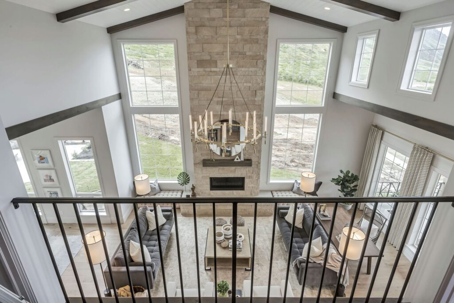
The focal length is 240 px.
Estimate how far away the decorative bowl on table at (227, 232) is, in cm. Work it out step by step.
Endpoints: (227, 224), (227, 238)
Actual size ≈ 29.3 cm
Apparent size = 238 - 224 = 14 px
Depth = focal length · actual size / apparent size = 240 · 29.3 / 14 = 502.3 cm
